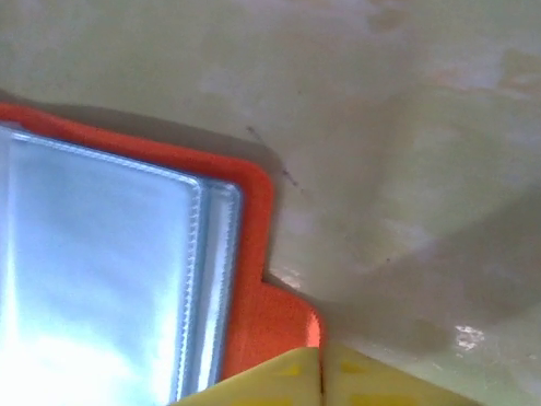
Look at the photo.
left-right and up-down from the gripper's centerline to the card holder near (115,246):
Left 52 mm, up 17 mm
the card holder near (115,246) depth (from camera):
107 mm
